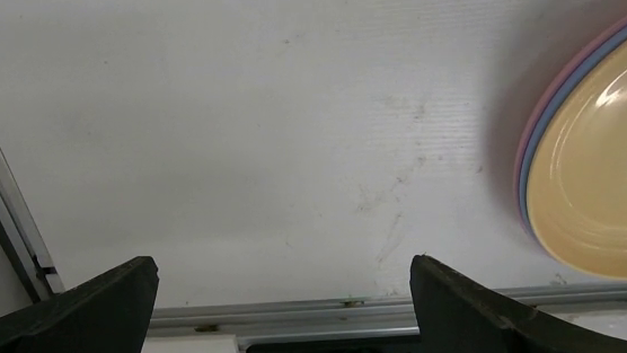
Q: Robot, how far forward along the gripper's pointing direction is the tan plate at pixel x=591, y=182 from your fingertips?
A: Approx. 5 in
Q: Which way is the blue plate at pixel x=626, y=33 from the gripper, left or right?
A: Right
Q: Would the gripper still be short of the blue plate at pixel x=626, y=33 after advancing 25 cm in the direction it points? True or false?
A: False
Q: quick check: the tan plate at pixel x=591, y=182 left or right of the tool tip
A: Right
